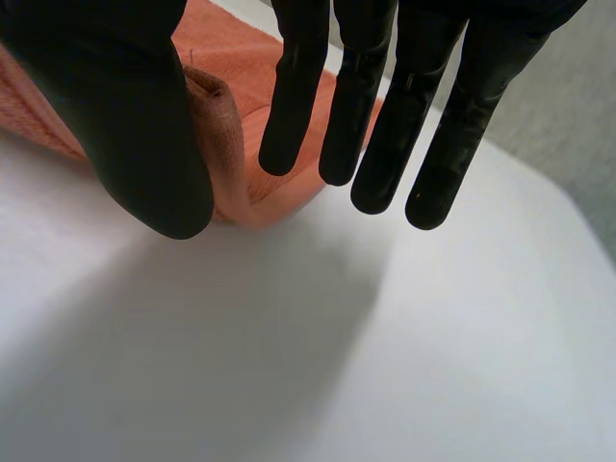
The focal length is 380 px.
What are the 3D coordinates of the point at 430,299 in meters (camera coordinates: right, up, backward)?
(0.068, -0.039, -0.205)

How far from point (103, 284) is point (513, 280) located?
25.9 centimetres

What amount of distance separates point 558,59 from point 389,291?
55.6cm

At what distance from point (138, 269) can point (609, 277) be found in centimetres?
44.6

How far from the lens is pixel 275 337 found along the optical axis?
14.2cm

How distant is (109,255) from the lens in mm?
134

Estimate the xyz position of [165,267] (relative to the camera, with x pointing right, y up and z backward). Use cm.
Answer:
(-5.2, -1.5, -14.1)

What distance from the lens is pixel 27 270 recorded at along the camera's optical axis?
0.117 metres

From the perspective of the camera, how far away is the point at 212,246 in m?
0.159

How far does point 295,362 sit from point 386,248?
10.4cm

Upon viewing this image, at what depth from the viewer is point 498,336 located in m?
0.210

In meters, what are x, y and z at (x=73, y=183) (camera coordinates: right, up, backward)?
(-0.091, 0.017, -0.148)

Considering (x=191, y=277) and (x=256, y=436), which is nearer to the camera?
(x=256, y=436)

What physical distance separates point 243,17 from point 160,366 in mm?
508

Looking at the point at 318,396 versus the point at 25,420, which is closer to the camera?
the point at 25,420

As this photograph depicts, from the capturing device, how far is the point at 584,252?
40.3cm

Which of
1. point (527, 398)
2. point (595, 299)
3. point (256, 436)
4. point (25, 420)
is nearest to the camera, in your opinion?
point (25, 420)

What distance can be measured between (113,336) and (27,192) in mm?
65

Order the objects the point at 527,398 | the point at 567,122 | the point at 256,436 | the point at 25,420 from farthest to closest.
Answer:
the point at 567,122 → the point at 527,398 → the point at 256,436 → the point at 25,420

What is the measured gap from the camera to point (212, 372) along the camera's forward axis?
0.399 feet

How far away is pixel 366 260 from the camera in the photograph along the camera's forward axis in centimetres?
20.4

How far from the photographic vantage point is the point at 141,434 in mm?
100

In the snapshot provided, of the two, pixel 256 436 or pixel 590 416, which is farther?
pixel 590 416
